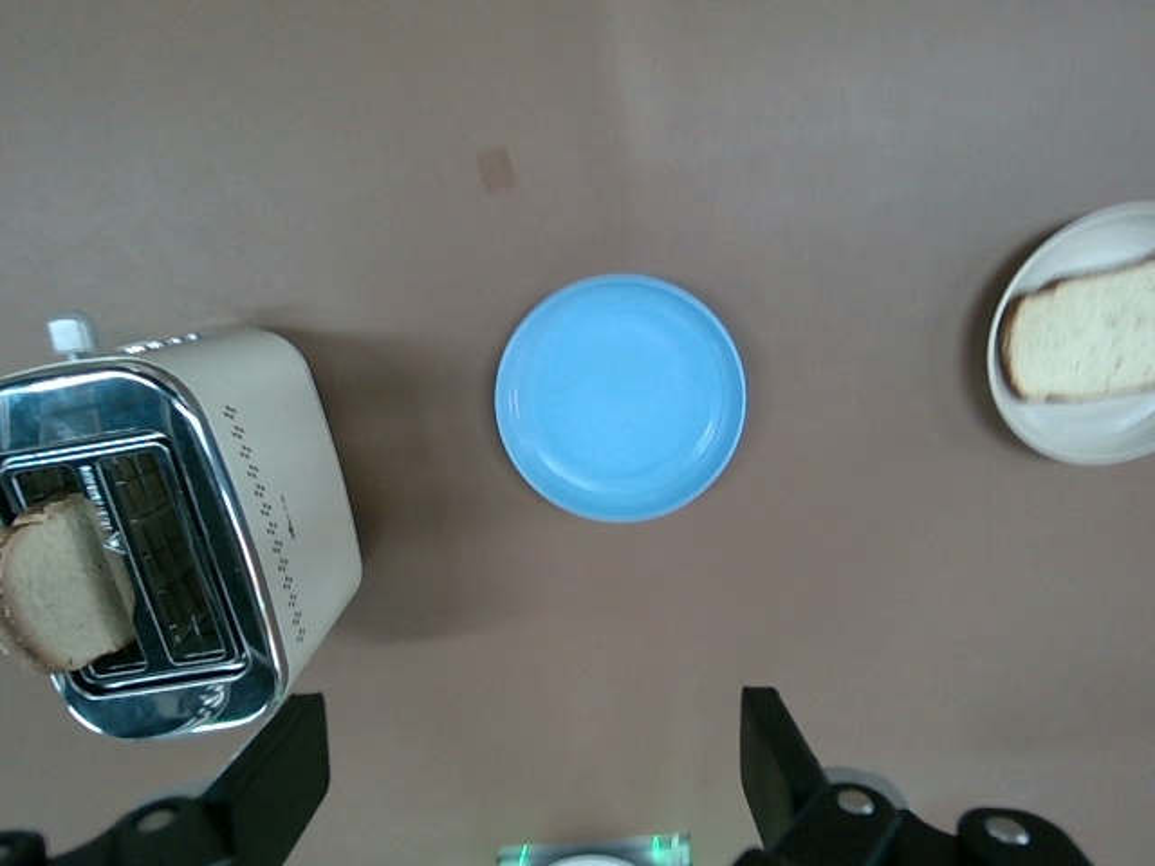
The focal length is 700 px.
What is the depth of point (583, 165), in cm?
52.9
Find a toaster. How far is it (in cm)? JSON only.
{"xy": [194, 441], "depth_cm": 40.2}
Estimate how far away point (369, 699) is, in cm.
65.4
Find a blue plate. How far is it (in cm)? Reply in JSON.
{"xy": [619, 374], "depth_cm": 56.3}
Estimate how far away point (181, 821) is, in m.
0.102
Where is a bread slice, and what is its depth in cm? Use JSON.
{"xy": [1076, 341], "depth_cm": 54.0}
